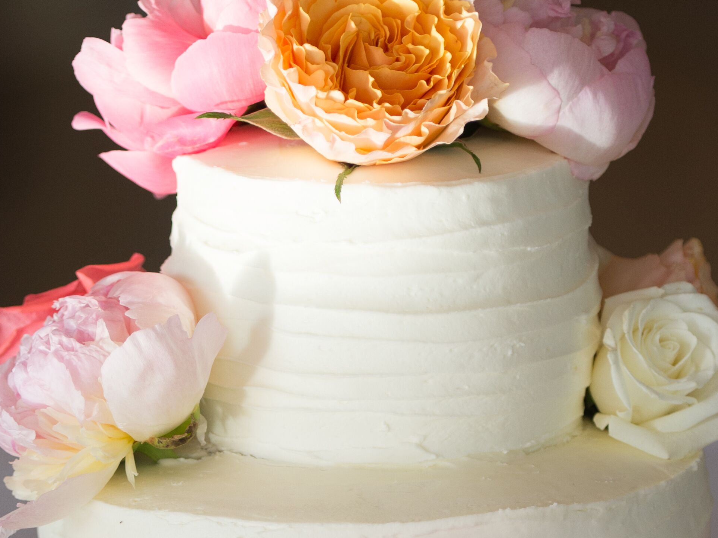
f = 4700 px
Find the depth of the two tier wedding cake near (367, 349). I need it in feet.
4.9 feet
